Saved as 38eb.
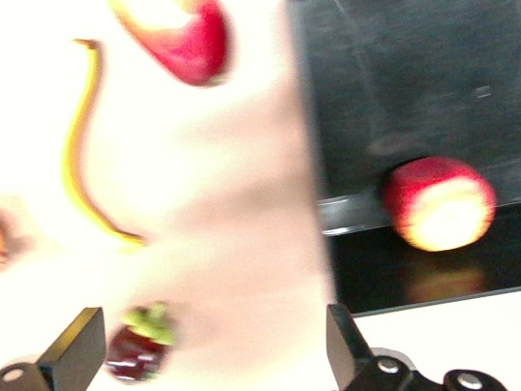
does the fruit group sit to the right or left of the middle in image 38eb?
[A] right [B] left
B
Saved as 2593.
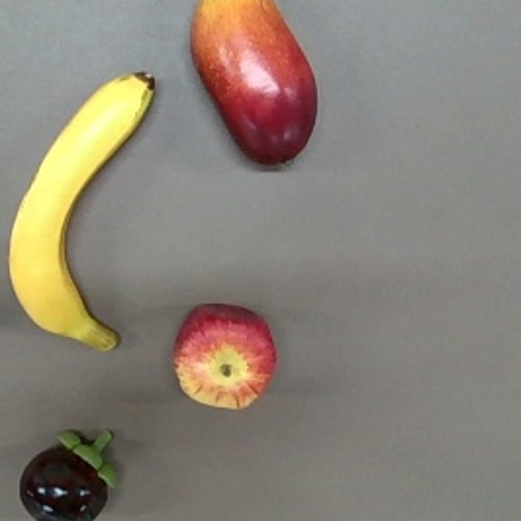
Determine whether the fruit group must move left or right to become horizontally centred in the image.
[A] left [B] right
B
